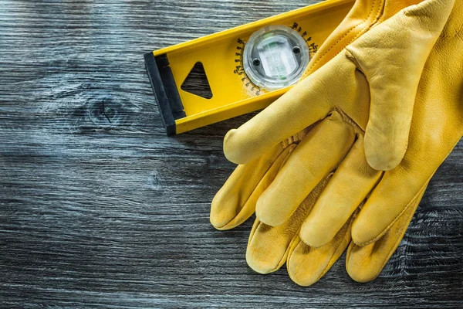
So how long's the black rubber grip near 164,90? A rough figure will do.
~59 mm
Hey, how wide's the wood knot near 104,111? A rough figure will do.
~23 mm
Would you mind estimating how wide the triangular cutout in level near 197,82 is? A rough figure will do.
~20 mm
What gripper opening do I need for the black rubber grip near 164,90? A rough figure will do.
~16 mm
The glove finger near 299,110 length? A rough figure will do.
~97 mm
